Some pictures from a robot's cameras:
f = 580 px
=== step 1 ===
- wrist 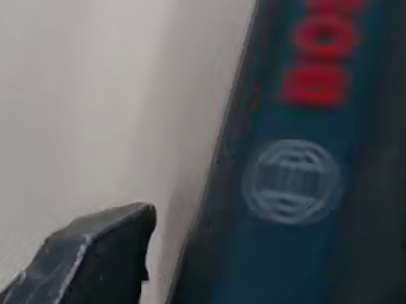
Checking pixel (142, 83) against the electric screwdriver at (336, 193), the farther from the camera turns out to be pixel (142, 83).
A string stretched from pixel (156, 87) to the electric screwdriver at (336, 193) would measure 5.6 cm.
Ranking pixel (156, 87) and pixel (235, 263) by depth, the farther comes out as pixel (156, 87).
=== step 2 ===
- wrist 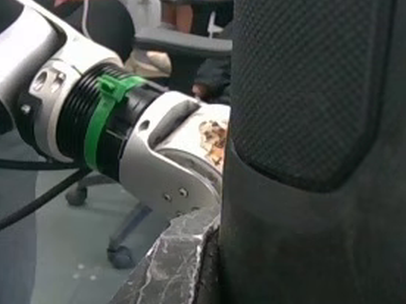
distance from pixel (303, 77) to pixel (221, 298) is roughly 3.5 cm
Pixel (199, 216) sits 9.0 cm from the camera.
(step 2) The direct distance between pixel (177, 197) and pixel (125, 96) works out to 5.9 cm.
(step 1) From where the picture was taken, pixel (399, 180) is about 7.9 cm away.
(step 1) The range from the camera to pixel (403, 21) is 8.3 cm.
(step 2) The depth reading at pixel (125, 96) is 29.9 cm.
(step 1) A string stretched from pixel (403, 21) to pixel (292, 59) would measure 1.8 cm.
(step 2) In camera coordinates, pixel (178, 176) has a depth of 27.5 cm.
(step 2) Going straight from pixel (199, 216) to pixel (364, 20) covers 4.3 cm.
